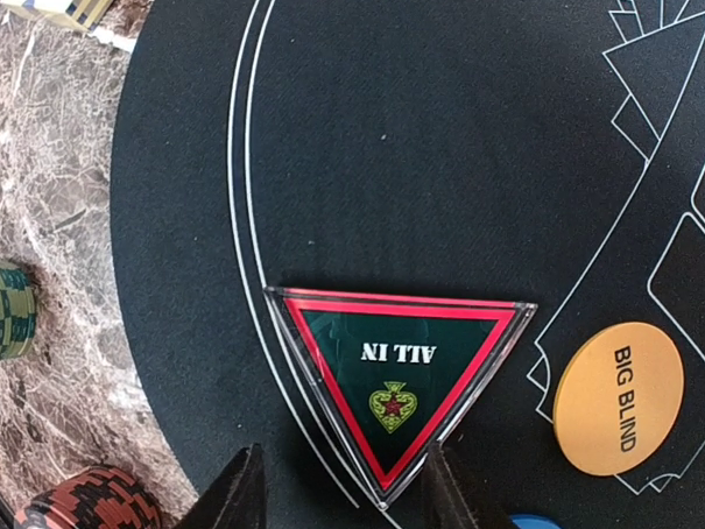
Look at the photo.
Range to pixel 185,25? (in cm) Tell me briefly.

In camera coordinates, pixel 185,25 has a depth of 11.4 cm.

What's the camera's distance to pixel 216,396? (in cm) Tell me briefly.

The distance from the camera to pixel 216,396 is 11.0 cm.

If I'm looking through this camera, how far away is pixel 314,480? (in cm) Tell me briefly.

Relative to the camera, pixel 314,480 sits at a depth of 10.6 cm.

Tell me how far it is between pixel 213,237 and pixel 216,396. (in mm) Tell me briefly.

The vector from pixel 213,237 to pixel 216,396 has a length of 47 mm.

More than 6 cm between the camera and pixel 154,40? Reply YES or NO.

YES

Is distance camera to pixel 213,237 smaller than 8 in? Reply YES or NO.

YES

